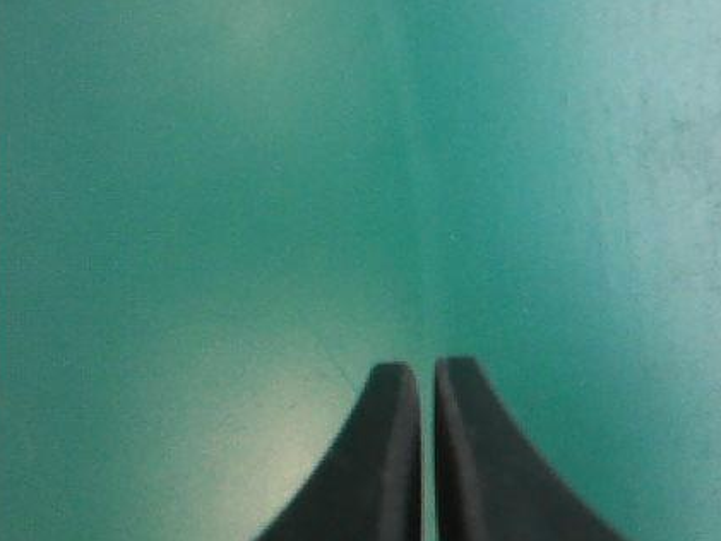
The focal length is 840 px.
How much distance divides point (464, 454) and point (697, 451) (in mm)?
239

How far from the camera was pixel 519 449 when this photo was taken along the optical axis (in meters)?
0.092

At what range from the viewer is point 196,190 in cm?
36.4

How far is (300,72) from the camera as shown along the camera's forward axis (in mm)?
355

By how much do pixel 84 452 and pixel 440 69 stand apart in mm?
216

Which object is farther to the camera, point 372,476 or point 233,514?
point 233,514

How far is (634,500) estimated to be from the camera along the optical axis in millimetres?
305

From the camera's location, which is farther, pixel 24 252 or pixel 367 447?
pixel 24 252

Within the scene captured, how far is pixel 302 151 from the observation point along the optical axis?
352mm

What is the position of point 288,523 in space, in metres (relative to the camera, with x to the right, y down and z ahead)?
(-0.007, 0.023, 0.081)

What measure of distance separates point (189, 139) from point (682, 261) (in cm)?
20.8

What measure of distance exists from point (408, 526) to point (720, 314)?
0.793 ft

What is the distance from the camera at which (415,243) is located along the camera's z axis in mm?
336

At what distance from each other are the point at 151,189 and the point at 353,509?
1.006 feet

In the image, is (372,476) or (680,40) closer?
(372,476)

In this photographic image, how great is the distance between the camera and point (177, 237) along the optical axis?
36.4 cm

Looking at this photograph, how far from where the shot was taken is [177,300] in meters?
0.362

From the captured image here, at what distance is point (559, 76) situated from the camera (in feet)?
1.065

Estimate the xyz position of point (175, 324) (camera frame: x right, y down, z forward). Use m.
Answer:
(-0.076, 0.022, 0.361)

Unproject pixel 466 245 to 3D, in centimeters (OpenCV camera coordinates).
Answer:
(4.2, -1.0, 33.0)

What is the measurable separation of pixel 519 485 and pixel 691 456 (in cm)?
24.3
